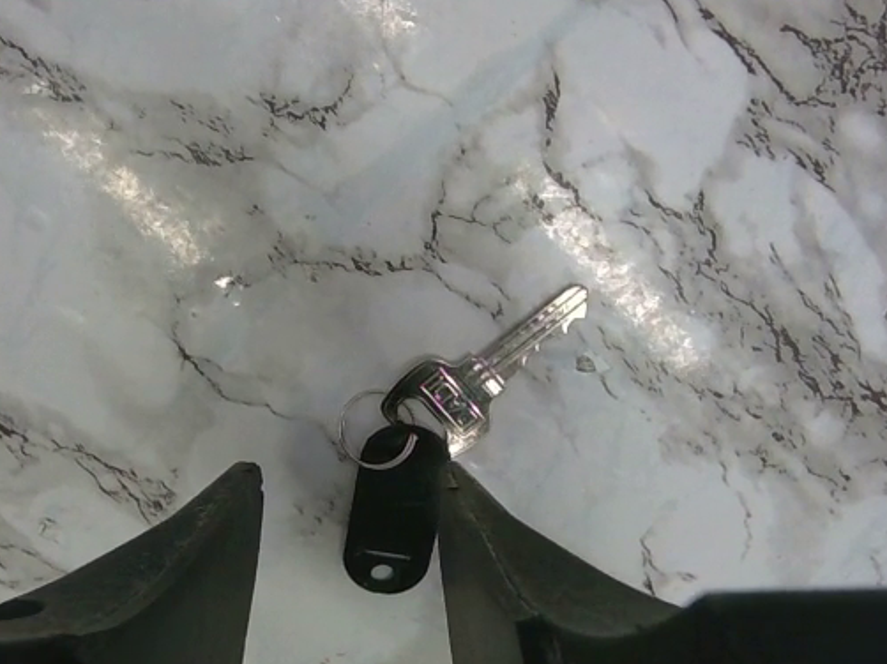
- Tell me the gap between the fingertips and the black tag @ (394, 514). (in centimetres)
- 2.7 cm.
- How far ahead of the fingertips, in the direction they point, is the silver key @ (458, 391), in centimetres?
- 2.2 cm.
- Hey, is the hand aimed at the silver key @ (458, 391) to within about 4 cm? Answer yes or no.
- Yes.
